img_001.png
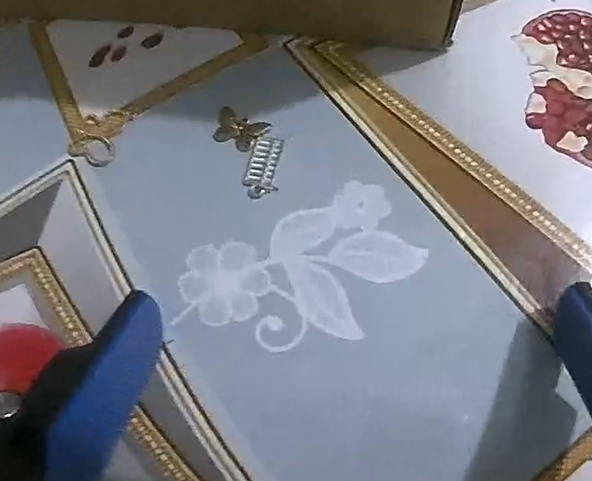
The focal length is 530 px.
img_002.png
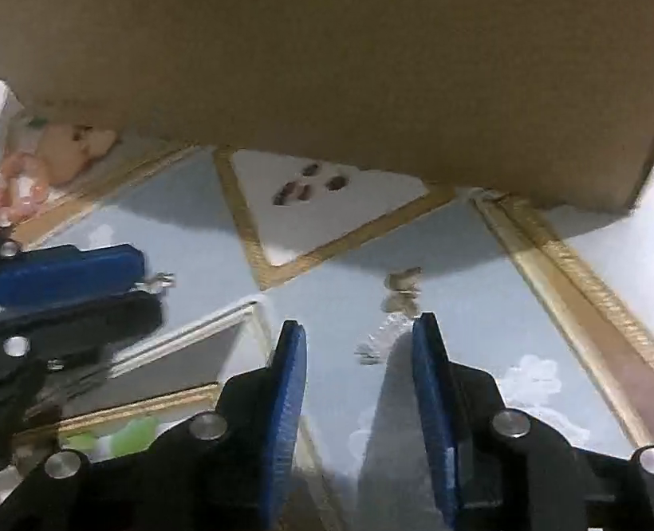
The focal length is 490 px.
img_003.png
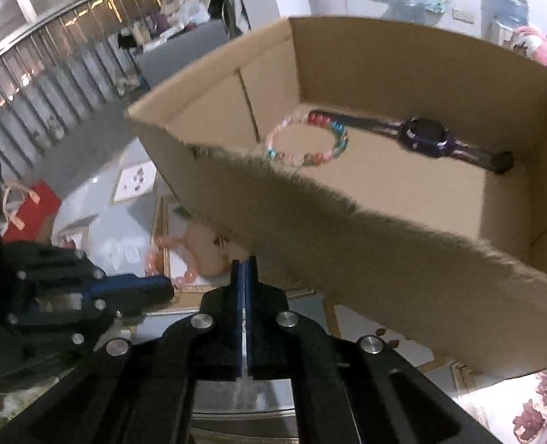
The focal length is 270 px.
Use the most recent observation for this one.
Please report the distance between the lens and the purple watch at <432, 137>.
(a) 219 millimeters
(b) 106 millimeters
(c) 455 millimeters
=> a
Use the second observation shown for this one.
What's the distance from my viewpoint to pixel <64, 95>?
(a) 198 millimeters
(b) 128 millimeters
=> a
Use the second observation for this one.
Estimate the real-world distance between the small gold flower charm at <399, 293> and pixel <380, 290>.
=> 6 millimeters.
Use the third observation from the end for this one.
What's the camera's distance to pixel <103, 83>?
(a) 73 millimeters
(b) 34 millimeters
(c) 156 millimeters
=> c
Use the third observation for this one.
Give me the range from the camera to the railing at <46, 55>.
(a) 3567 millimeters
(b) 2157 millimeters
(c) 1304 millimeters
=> c
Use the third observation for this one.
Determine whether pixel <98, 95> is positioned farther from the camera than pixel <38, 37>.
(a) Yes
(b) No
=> a
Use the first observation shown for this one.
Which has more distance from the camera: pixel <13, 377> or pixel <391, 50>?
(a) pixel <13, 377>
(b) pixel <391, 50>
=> b
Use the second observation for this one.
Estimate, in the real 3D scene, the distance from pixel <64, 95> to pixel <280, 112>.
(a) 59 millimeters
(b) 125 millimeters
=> b
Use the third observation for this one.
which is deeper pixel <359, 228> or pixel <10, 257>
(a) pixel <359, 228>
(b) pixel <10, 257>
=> b
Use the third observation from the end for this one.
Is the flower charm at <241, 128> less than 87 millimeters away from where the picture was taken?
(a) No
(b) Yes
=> a
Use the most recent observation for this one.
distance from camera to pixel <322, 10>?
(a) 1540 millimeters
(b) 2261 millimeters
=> a
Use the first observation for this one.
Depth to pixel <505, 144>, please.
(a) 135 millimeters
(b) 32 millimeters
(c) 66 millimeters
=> a
